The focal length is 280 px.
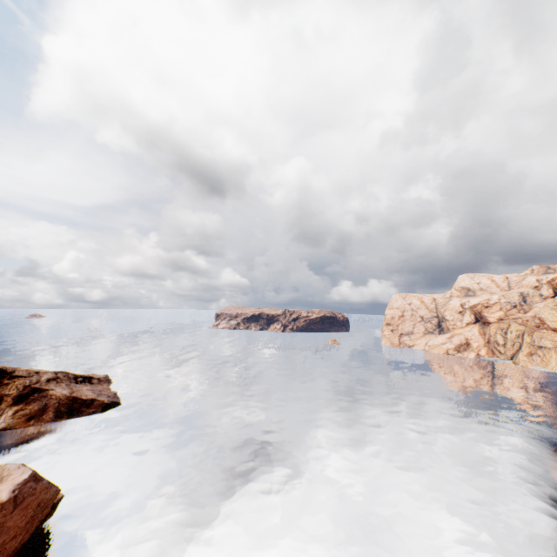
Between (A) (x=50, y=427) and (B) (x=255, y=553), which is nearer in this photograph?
(B) (x=255, y=553)

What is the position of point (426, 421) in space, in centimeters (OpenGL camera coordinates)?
(2872, -2787, -5422)

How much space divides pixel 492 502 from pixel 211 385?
5759 centimetres

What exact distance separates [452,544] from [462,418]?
35.9m

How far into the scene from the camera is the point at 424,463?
40.2m

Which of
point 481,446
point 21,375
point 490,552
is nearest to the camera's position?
point 490,552

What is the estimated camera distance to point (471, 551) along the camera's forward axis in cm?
2623

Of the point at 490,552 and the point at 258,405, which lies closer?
the point at 490,552

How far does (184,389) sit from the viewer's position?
68500 mm

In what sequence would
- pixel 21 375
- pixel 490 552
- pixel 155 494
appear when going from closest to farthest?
pixel 490 552
pixel 155 494
pixel 21 375

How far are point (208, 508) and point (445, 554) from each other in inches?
929

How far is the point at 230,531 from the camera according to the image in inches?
1089

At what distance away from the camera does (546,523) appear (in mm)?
29797

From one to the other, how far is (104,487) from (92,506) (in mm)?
3072

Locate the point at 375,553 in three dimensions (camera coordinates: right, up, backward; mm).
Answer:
(8967, -25372, -25734)

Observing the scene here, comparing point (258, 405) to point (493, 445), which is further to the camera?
point (258, 405)

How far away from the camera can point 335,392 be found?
69.9 metres

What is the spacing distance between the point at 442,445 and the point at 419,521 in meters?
19.9

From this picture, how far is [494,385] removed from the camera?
78.9 meters

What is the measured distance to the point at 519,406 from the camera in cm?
6344

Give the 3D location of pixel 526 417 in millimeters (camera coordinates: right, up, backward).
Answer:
(51316, -28769, -57719)

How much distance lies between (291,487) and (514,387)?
256 feet

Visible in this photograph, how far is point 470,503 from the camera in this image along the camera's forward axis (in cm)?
3247
